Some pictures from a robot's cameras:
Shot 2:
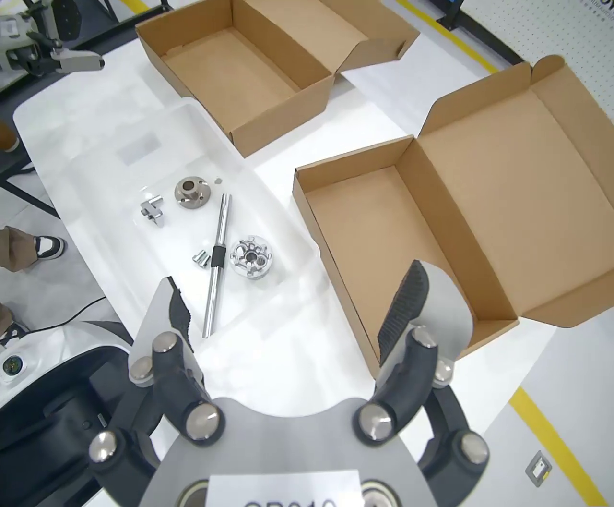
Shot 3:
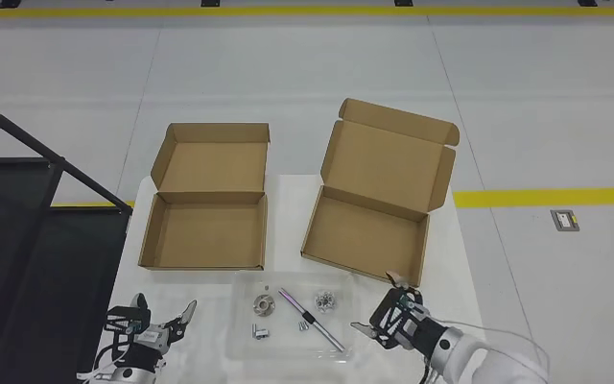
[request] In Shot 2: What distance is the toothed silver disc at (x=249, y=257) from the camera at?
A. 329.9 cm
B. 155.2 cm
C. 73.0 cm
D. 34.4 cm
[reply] D. 34.4 cm
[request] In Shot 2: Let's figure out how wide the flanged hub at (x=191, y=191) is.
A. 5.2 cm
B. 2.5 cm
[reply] A. 5.2 cm
